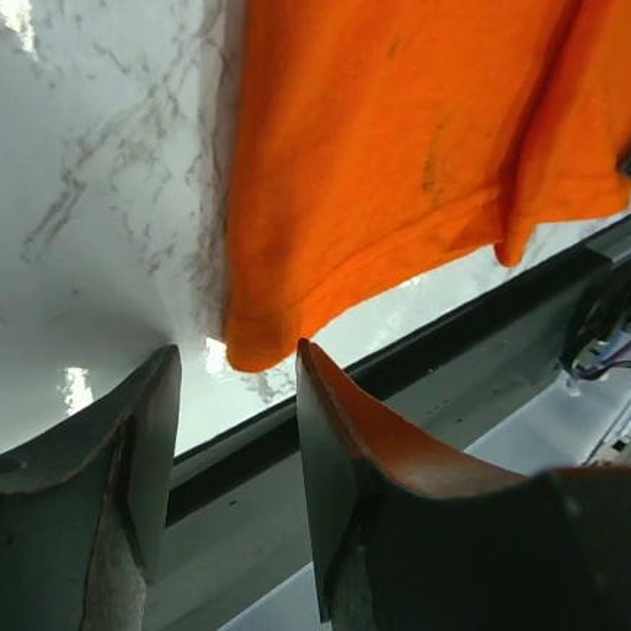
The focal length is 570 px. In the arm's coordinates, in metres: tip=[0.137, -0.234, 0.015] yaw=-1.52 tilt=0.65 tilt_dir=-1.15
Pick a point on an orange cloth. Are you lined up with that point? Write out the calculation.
Orange cloth: at (449, 86)
Going straight down, the gripper lands at: (217, 339)
Gap right in the image ≈ 0.074 m
Gap up in the image ≈ 0.054 m
Image right, in the arm's axes = (cos(yaw), sin(yaw)) = (cos(-1.52), sin(-1.52)) = (0.051, -0.999)
Image up, in the arm's axes = (-sin(yaw), cos(yaw)) = (0.999, 0.051)
Move = gap right × image right + gap up × image up = 0.074 × (0.051, -0.999) + 0.054 × (0.999, 0.051) = (0.058, -0.071) m
Target = tip + move = (0.137, -0.234) + (0.058, -0.071) = (0.195, -0.305) m
Length of the move = √(0.058² + (-0.071)²) = 0.092 m
Lined up (within 0.02 m)? 0.092 ≥ 0.02, so no
